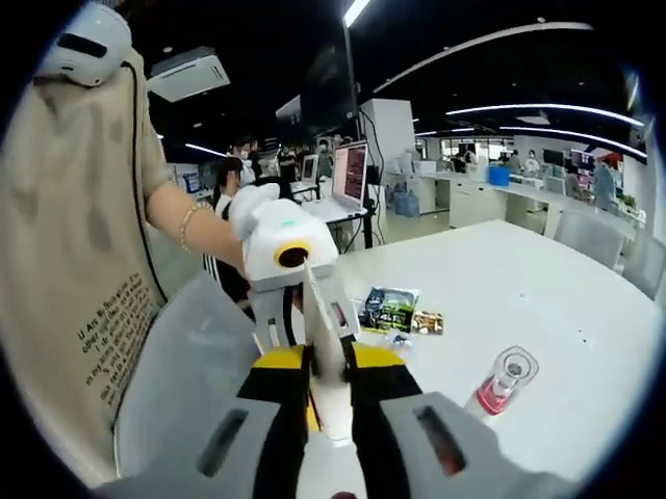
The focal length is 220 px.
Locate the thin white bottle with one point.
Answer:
(318, 301)

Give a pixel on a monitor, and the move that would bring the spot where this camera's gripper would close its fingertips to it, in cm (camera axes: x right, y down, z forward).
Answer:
[348,172], offset (5.4, -35.5, 68.5)

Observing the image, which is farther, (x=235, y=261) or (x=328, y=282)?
(x=235, y=261)

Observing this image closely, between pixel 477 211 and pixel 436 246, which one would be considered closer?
pixel 436 246

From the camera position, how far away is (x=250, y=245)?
0.498 ft

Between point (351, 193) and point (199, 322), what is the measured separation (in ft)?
2.173

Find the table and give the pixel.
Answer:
[541,301]

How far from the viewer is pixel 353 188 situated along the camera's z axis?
2.526ft

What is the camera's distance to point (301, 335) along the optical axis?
40.7cm

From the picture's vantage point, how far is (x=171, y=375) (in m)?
0.201

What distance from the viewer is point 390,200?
3890 mm

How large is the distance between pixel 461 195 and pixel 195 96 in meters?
4.490

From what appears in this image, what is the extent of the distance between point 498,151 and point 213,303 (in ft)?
20.286

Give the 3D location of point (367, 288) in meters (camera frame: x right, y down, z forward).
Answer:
(0.091, 0.099, 0.538)

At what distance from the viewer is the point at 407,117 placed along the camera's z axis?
412.1 centimetres

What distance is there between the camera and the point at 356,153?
730 mm

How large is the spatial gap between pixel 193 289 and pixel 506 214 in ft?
10.940

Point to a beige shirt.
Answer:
[74, 260]

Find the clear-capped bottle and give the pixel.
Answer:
(502, 383)

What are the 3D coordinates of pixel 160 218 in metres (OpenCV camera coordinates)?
(-0.276, -0.049, 0.273)

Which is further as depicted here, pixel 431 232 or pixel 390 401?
pixel 431 232

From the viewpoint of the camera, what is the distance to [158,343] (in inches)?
8.10
